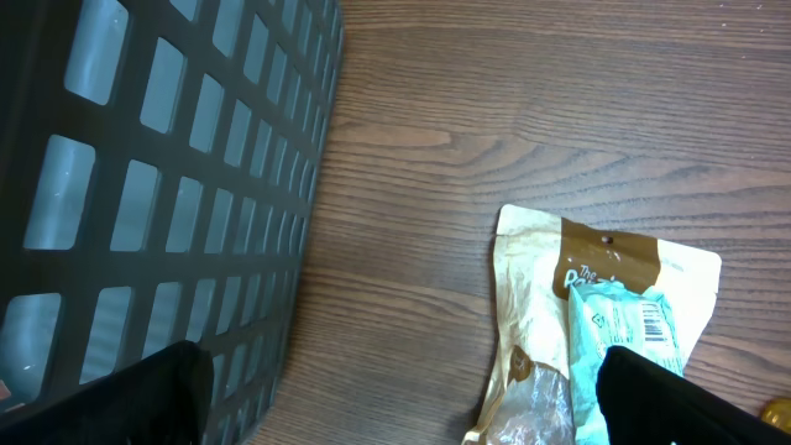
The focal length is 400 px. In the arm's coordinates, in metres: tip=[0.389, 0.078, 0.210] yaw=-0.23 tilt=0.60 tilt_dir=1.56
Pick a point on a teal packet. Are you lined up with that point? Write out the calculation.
Teal packet: pixel (619, 317)
Spot straight below the gripper: (435, 303)
Offset right in the picture ≈ 0.117 m
Offset up in the picture ≈ -0.003 m
Picture right, in the arm's axes = (cos(yaw), sin(yaw)) = (cos(-0.23), sin(-0.23)) = (0.974, -0.228)
Picture up, in the arm's axes = (-sin(yaw), cos(yaw)) = (0.228, 0.974)
Move = offset right × picture right + offset up × picture up = 0.117 × (0.974, -0.228) + (-0.003) × (0.228, 0.974) = (0.113, -0.030) m
Target = tip + move = (0.389, 0.078) + (0.113, -0.030) = (0.502, 0.048) m
Length of the move = √(0.113² + (-0.030)²) = 0.117 m
Lined up (within 0.02 m)? 0.117 ≥ 0.02, so no
